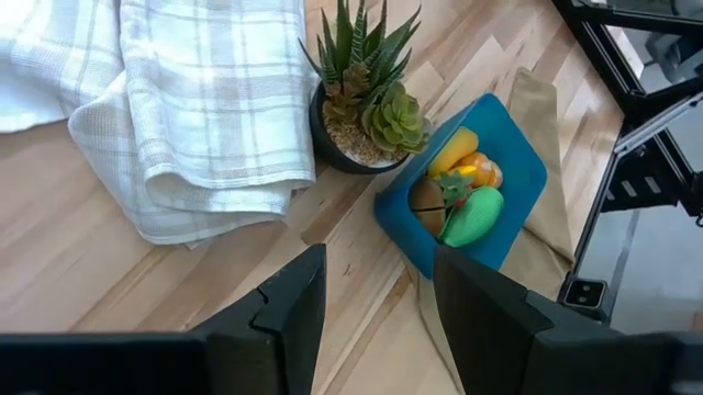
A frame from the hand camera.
| pixel (660,221) or pixel (207,221) in front | Pixel (207,221) |
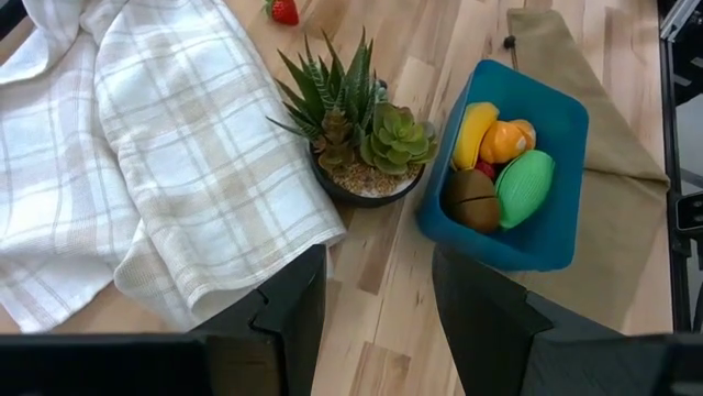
| pixel (320,125) or pixel (618,273) in front | Pixel (320,125) |
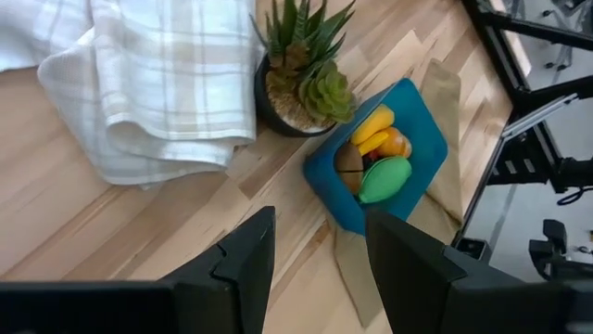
| pixel (502,252) or pixel (376,196) in front | Pixel (376,196) |
